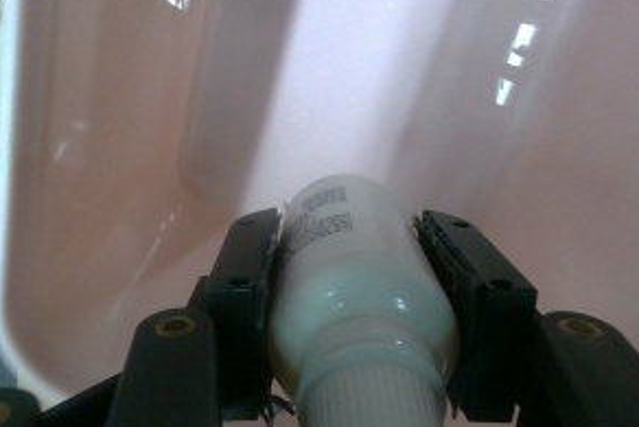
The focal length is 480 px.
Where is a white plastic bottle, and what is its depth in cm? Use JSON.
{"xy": [362, 318], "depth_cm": 7.2}
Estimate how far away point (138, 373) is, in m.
0.061
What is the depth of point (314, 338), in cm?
7.3
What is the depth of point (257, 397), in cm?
8.0
